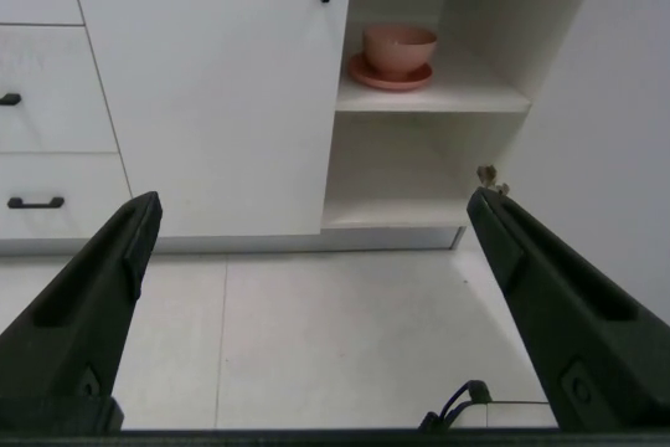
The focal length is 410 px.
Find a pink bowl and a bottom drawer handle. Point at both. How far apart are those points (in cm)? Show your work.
Pink bowl: at (391, 47), depth ≈ 76.1 cm
Bottom drawer handle: at (15, 204), depth ≈ 79.6 cm
Gap across the image ≈ 77.8 cm
Depth gap = 79.6 - 76.1 = 3.5 cm
Straight-line distance = √(gap across the image² + depth gap²) = √(77.8² + 3.5²) = 77.9 cm
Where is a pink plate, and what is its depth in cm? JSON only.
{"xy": [362, 73], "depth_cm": 79.9}
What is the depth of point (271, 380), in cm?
76.1
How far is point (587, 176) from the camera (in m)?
0.668
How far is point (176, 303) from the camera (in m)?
0.880
